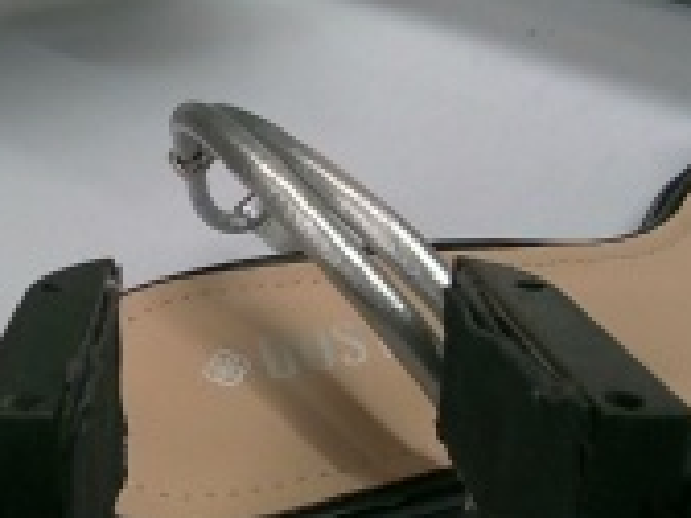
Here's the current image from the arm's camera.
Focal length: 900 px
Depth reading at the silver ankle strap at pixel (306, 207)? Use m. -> 0.099 m.
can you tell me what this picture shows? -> a close-up of a sandal with a tan insole and shiny silver straps, seen between two black gripper fingers on a pale surface.
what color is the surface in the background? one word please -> white
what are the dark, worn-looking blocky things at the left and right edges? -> the gripper's fingers
